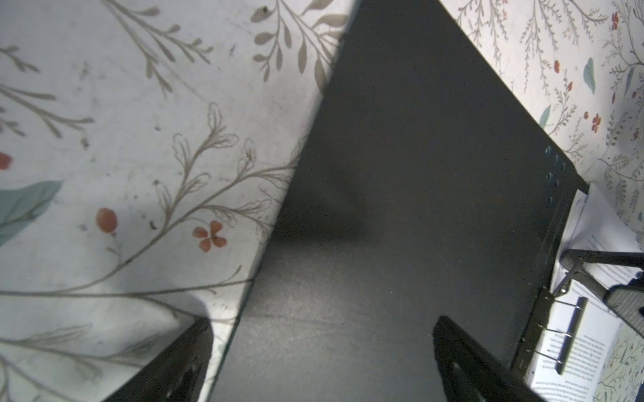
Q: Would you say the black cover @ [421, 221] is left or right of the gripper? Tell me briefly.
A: Going by the photo, right.
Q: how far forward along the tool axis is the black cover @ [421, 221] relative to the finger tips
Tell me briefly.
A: 5.5 cm along the approach axis.
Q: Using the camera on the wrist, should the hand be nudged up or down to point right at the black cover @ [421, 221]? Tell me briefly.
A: Up, in the image.
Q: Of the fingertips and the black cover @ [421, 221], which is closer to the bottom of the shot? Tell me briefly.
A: The fingertips are nearer the bottom of the shot than the black cover @ [421, 221].
